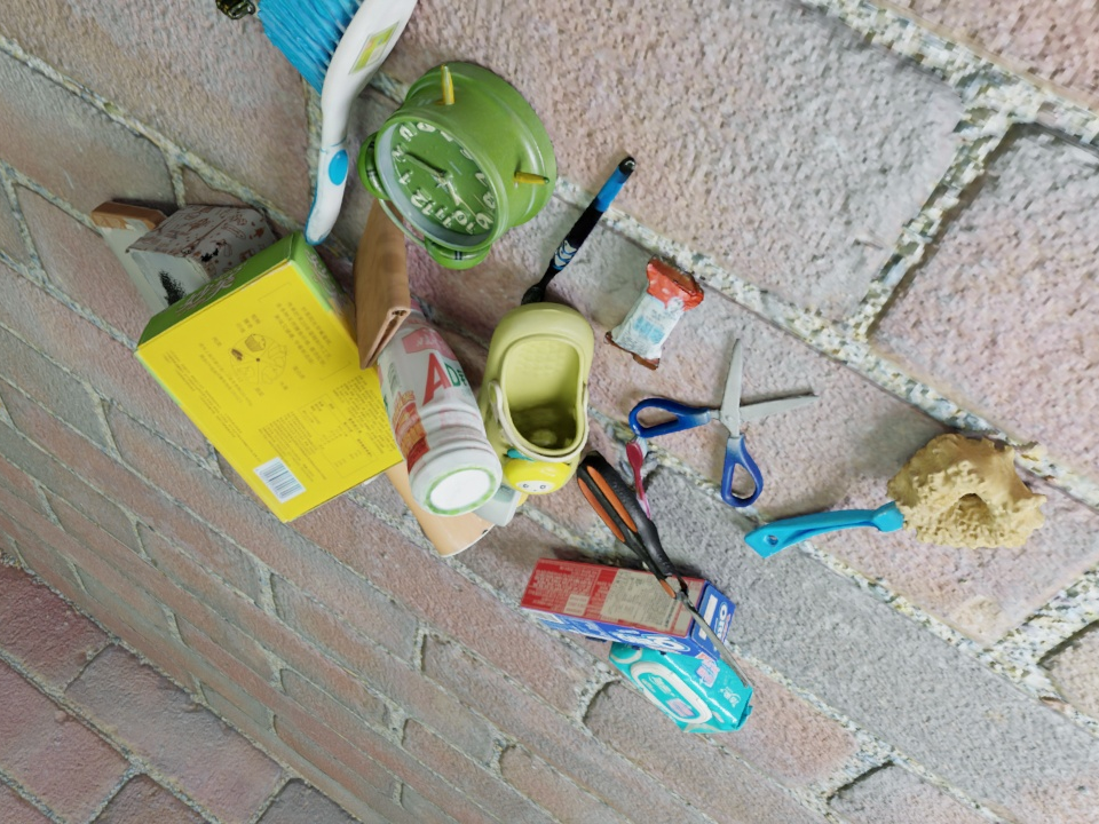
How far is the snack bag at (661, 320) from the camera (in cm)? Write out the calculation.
Opposite edges: (684, 272), (634, 359)
True size across the view ≈ 6.7 cm
Size in the image = sqrt((684 - 634)^2 + (359 - 272)^2) = 100 px
Focal length ≈ 1050 px
Depth = focal length * true size / size in the image = 1050 * 6.7 / 100 = 70.3 cm
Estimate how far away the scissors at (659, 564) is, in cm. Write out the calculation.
Opposite edges: (578, 464), (749, 682)
True size across the view ≈ 22.9 cm
Size in the image = sqrt((749 - 578)^2 + (682 - 464)^2) = 277 px
Depth = focal length * true size / size in the image = 1050 * 22.9 / 277 = 86.8 cm
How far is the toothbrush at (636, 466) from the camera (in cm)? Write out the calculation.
Opposite edges: (644, 438), (645, 514)
True size across the view ≈ 6.4 cm
Size in the image = sqrt((645 - 644)^2 + (514 - 438)^2) = 76 px
Depth = focal length * true size / size in the image = 1050 * 6.4 / 76 = 88.4 cm
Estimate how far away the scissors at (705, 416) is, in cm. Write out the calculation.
Opposite edges: (636, 404), (813, 402)
True size across the view ≈ 12.7 cm
Size in the image = sqrt((813 - 636)^2 + (404 - 402)^2) = 177 px
Depth = focal length * true size / size in the image = 1050 * 12.7 / 177 = 75.3 cm
